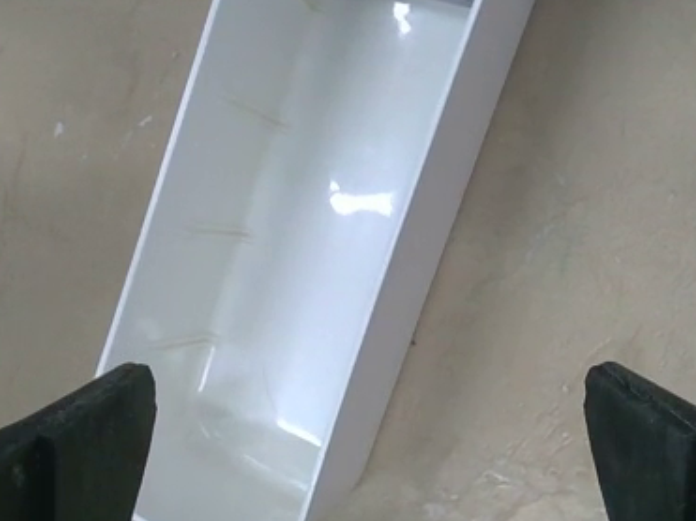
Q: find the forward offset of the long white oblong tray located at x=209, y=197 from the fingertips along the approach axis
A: 6.0 inches in the pointing direction.
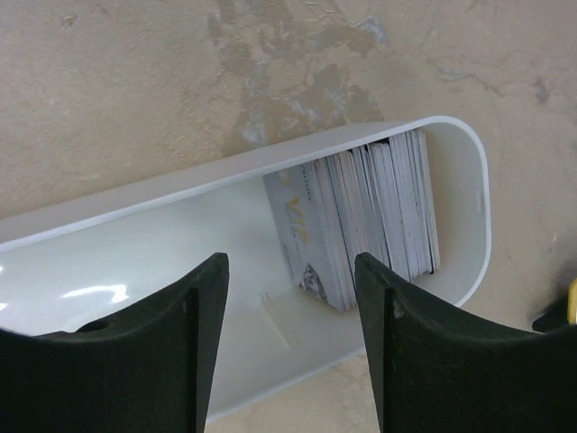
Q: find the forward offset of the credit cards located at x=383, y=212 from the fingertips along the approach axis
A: 1.5 inches in the pointing direction.
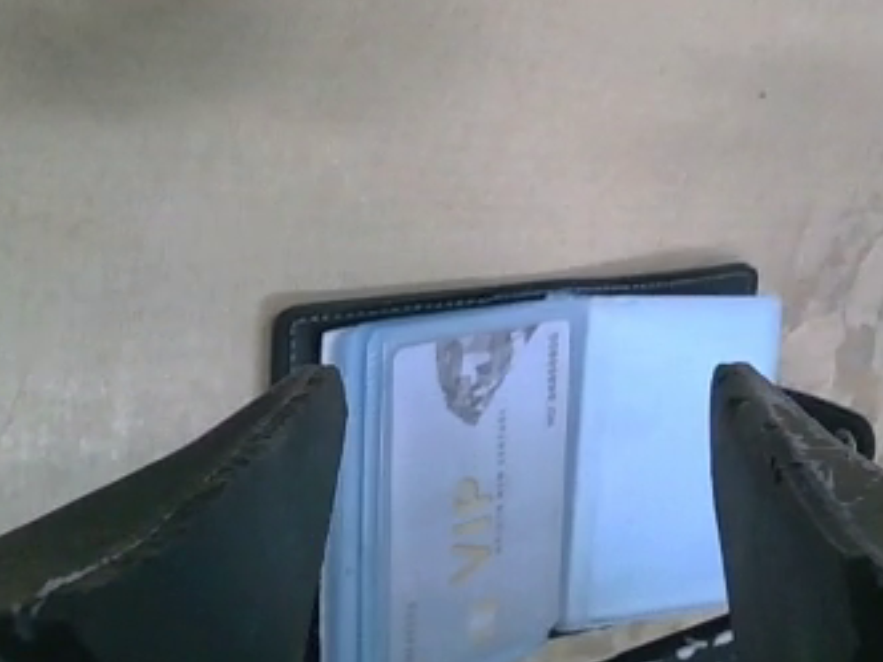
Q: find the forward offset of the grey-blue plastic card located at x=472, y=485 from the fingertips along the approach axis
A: 1.6 inches in the pointing direction.
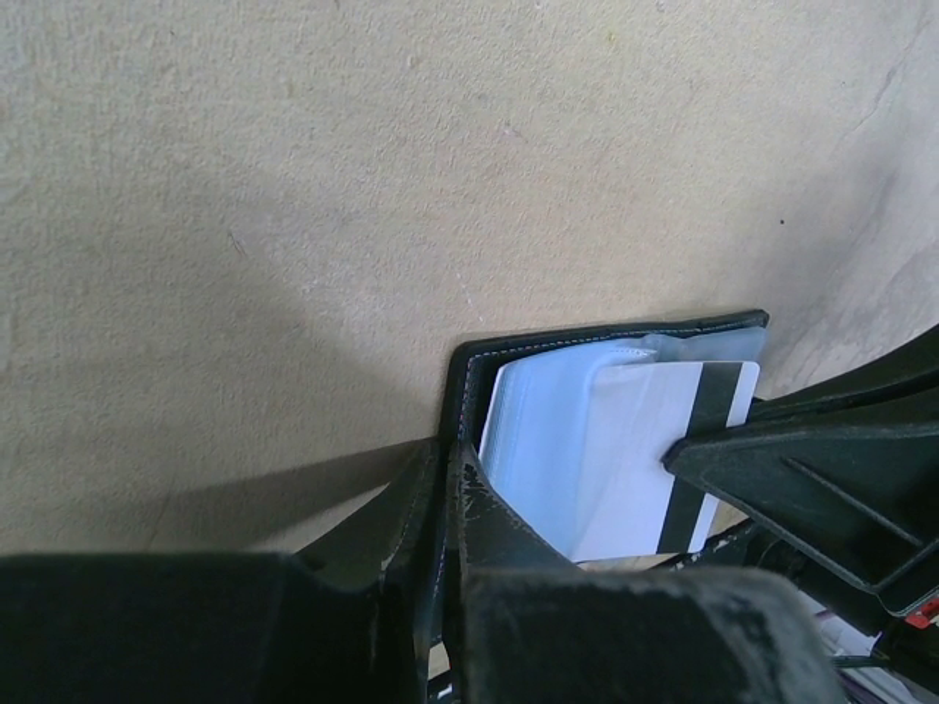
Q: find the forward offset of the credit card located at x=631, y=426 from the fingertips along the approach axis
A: 1.0 inches in the pointing direction.
